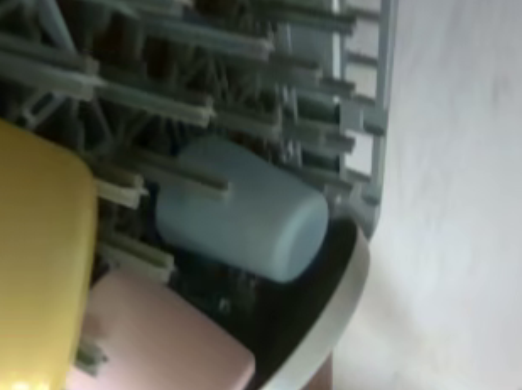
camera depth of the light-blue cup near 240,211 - 12 inches
